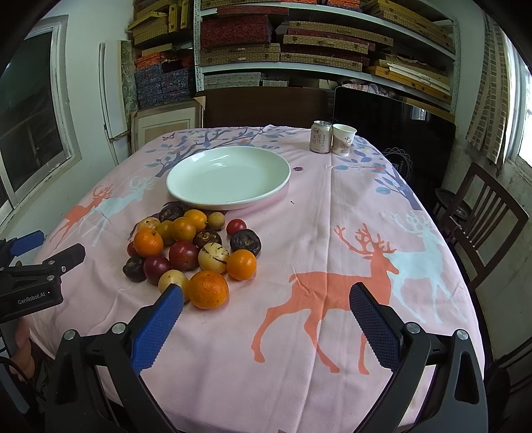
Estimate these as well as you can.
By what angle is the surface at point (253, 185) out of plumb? 88°.
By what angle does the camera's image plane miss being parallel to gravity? 38°.
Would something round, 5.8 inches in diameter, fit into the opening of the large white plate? Yes.
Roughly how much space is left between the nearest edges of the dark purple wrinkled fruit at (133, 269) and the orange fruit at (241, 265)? 4.6 inches.
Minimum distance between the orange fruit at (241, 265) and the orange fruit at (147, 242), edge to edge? 3.8 inches.
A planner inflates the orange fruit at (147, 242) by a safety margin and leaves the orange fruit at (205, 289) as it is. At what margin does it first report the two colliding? 3.0 inches.
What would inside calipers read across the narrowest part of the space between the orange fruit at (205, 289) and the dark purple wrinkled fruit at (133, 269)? 3.2 inches.
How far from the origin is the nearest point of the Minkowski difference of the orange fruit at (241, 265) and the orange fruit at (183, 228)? 2.6 inches.
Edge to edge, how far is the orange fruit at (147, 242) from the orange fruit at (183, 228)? 0.7 inches.
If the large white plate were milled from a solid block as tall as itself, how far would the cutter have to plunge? 1.1 inches.
